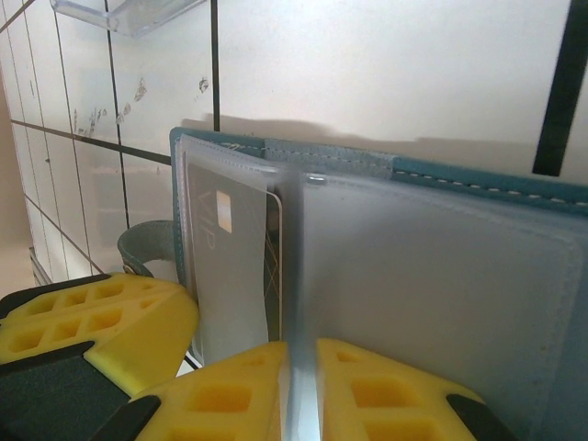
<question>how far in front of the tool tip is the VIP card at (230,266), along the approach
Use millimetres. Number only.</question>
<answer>26</answer>
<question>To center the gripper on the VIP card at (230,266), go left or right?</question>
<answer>left</answer>
